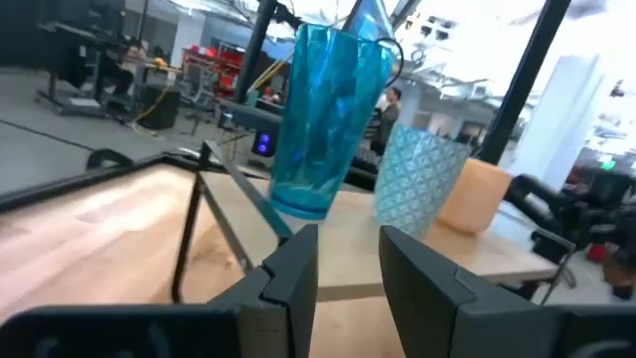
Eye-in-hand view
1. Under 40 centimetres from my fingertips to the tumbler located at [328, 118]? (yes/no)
Yes
